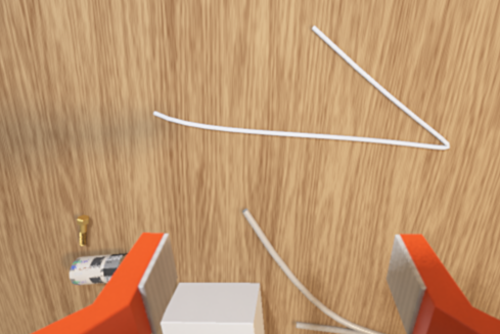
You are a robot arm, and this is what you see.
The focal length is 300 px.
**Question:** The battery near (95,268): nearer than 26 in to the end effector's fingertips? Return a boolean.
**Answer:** true

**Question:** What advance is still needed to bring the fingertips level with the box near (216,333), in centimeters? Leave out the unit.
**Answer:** 9.2

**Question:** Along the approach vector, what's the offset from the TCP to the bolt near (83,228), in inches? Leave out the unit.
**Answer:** 5.8

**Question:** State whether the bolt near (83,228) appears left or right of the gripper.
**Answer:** left

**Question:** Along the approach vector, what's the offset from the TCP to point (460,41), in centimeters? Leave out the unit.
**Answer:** 15.9

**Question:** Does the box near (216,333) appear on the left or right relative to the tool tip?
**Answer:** left

